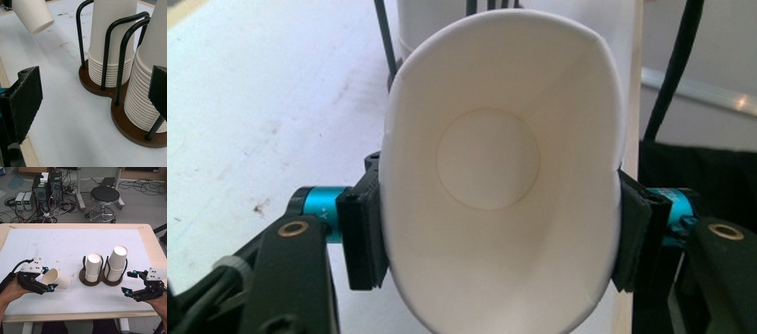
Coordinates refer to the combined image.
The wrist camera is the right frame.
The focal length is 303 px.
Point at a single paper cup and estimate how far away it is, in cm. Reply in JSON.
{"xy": [494, 173], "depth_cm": 15.2}
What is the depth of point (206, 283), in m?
0.06
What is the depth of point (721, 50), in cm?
125.6
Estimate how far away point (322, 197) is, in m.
0.08
